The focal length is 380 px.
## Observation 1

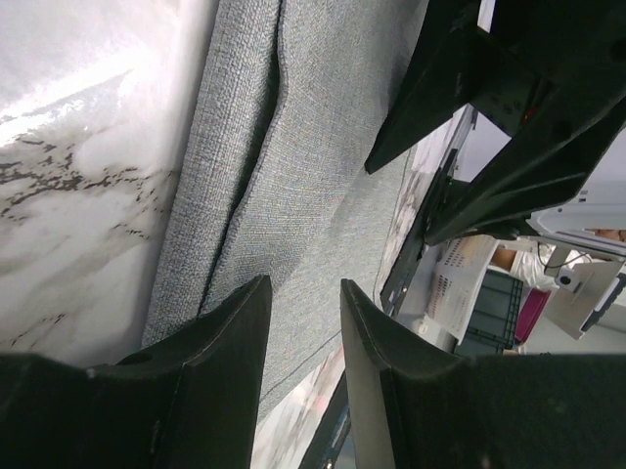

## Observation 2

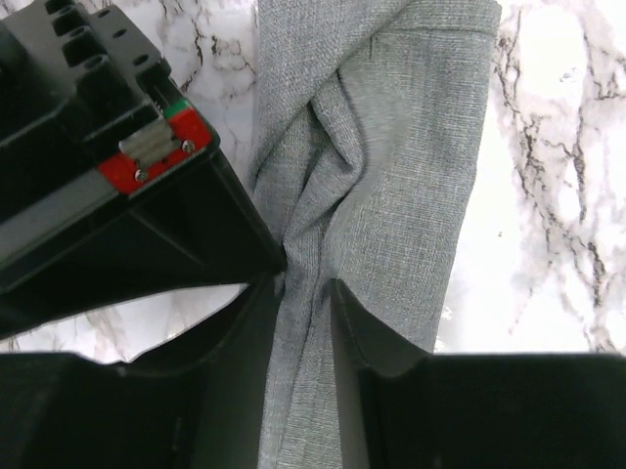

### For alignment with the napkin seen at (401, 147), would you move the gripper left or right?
right

